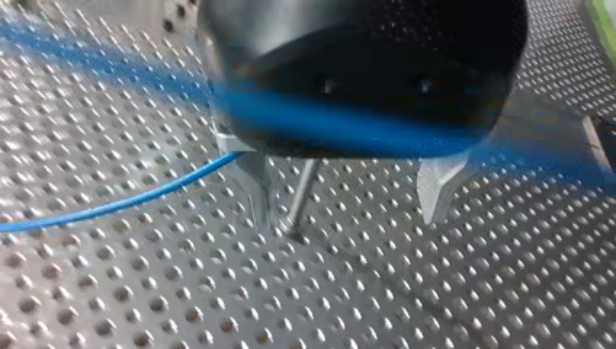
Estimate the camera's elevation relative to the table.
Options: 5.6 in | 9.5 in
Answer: 9.5 in
